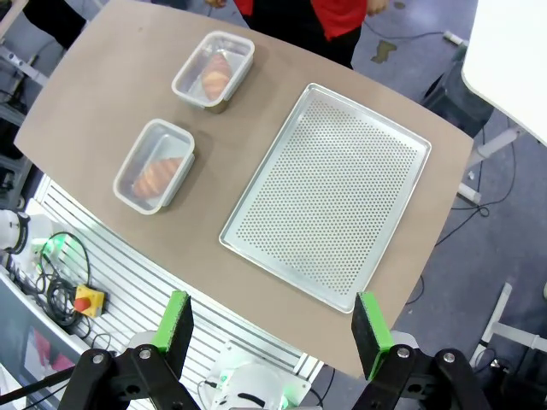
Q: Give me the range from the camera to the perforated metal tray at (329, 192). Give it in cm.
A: ~62.7cm
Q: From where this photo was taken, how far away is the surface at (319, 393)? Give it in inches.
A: ~54.9in
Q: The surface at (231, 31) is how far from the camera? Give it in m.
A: ~0.705m
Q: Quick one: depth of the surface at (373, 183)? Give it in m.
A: ~0.621m
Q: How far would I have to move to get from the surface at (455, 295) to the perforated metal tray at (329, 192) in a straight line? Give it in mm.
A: ~1228mm
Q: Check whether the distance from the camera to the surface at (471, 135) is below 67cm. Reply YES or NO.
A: NO
